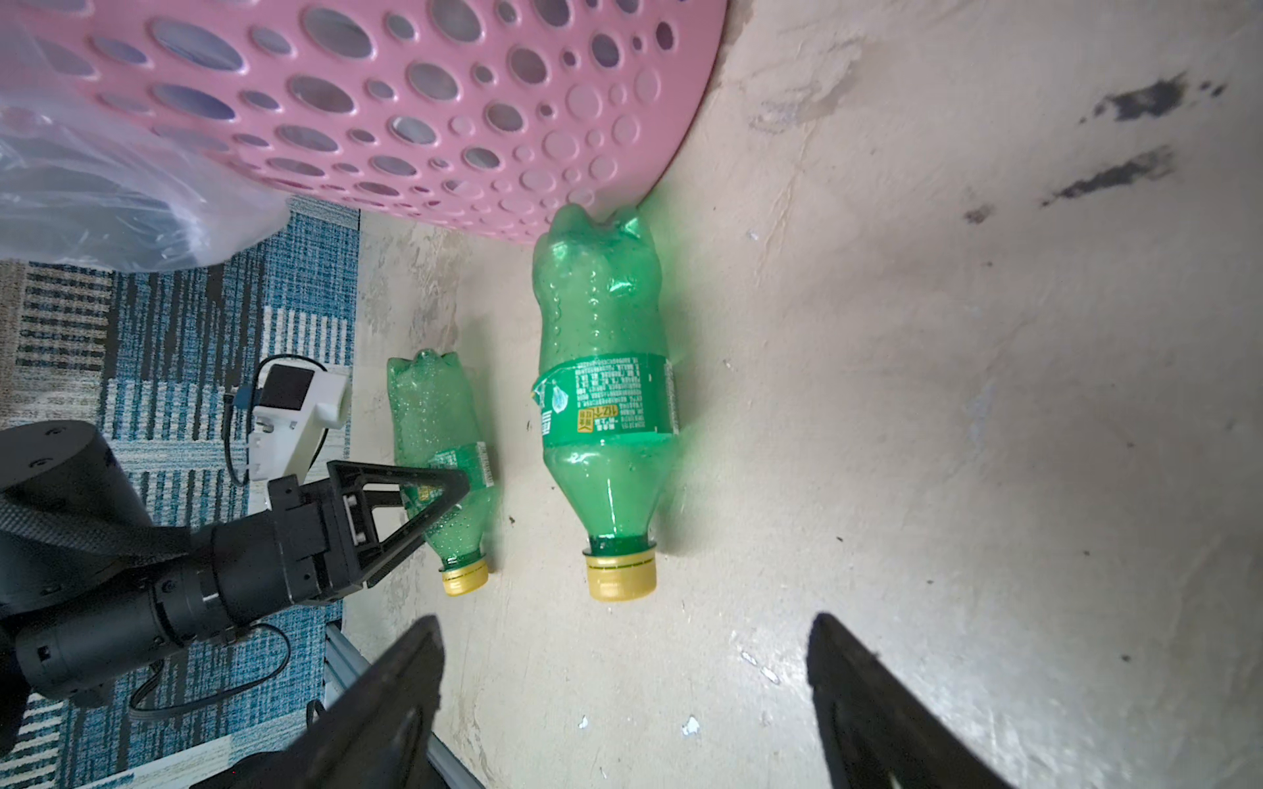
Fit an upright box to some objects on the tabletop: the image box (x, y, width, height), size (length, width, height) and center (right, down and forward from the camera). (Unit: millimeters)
1. green plastic bottle: [533, 204, 145, 398]; [153, 41, 62]; [-1, 2, 198] mm

